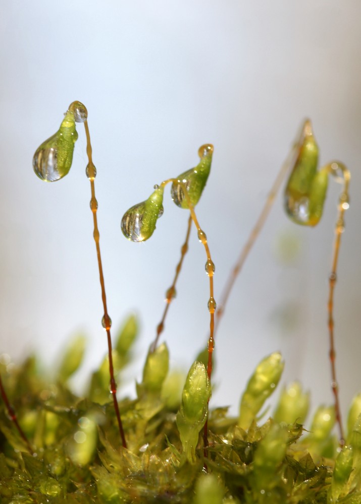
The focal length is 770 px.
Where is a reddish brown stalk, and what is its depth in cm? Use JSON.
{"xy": [101, 278], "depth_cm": 2.8}
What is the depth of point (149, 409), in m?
0.031
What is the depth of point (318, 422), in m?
0.034
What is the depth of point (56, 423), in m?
0.032
